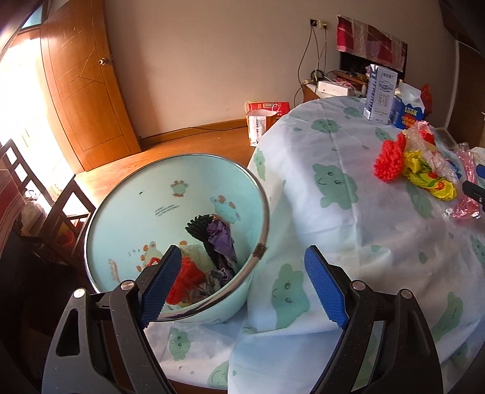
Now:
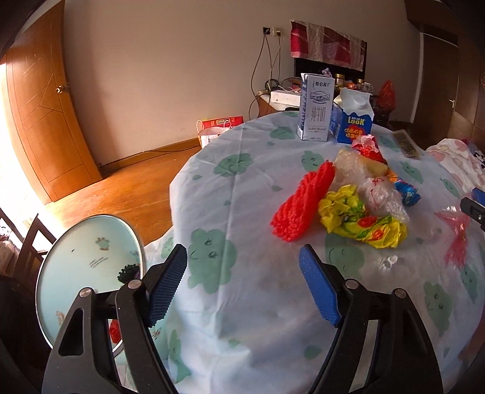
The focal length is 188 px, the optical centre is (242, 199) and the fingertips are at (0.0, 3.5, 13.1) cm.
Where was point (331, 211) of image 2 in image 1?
[415, 160]
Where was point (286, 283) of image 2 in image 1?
[394, 207]
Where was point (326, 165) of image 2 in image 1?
[401, 134]
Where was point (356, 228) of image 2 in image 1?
[427, 178]
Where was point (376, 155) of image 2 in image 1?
[430, 137]
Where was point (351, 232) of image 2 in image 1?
[424, 180]
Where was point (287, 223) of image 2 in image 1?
[388, 165]
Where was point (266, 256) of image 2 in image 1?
[376, 188]
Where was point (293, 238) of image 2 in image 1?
[391, 178]
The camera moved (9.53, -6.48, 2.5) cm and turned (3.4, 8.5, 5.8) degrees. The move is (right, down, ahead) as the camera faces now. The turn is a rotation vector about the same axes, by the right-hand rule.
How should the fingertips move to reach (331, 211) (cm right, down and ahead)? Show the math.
Same point in image 1: (415, 160)
Lens distortion: too large to triangulate
Depth by eye ~ 16.5 cm
Right of the camera ~ 8.5 cm
Down from the camera ~ 1.1 cm
Offset = (right, down, depth) - fingertips = (8.5, 1.1, 16.5) - (0.0, 3.5, 13.1) = (8.5, -2.4, 3.4) cm
If I closed now, would that point be between the fingertips? no
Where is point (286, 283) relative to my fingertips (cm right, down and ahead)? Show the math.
Same point in image 1: (394, 207)
Lens distortion: too large to triangulate
Depth by eye ~ 13.9 cm
Right of the camera ~ 3.6 cm
Down from the camera ~ 6.8 cm
Offset = (right, down, depth) - fingertips = (3.6, 6.8, 13.9) - (0.0, 3.5, 13.1) = (3.6, 3.3, 0.8) cm
If I closed now, would that point be between the fingertips? no
